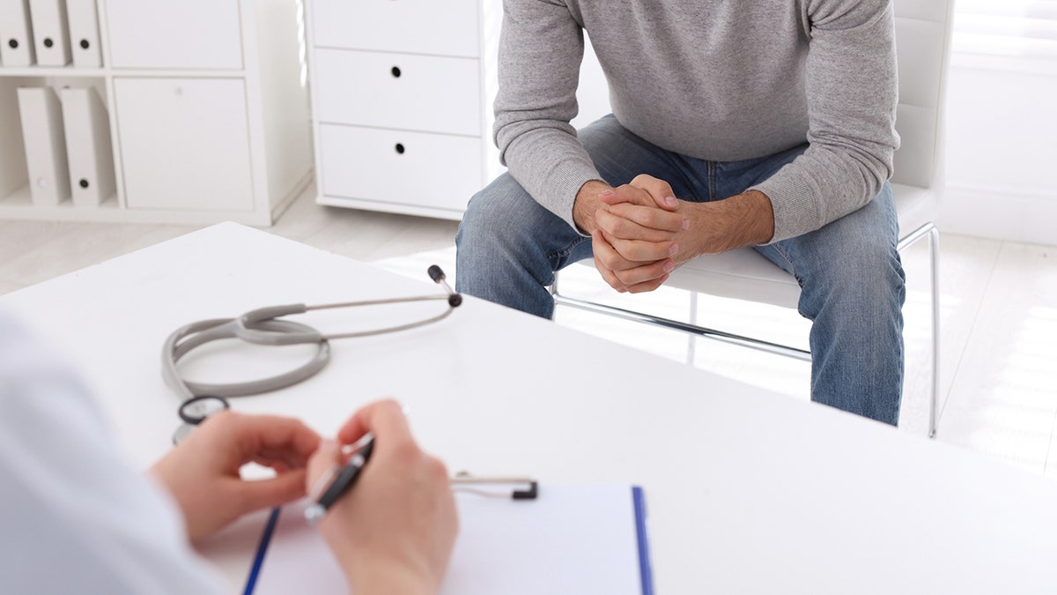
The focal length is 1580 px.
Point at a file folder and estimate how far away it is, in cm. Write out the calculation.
Location: (88, 146)
Endpoints: (80, 88), (95, 205)
Size in pixels = √((95 − 80)² + (205 − 88)²) = 118 px
Real size ≈ 26.3 cm
Distance from the camera = focal length × real size / size in pixels = 1580 × 26.3 / 118 = 352.2 cm
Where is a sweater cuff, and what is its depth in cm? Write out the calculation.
Location: (791, 204)
Endpoints: (780, 169), (800, 234)
Size in pixels = √((800 − 780)² + (234 − 169)²) = 68 px
Real size ≈ 8.3 cm
Distance from the camera = focal length × real size / size in pixels = 1580 × 8.3 / 68 = 192.9 cm
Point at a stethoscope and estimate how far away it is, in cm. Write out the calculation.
Location: (268, 335)
Endpoints: (166, 383), (449, 288)
Size in pixels = √((449 − 166)² + (383 − 288)²) = 299 px
Real size ≈ 27.4 cm
Distance from the camera = focal length × real size / size in pixels = 1580 × 27.4 / 299 = 144.8 cm
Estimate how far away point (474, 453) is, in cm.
128.7
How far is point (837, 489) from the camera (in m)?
1.243
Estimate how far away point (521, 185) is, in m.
2.139
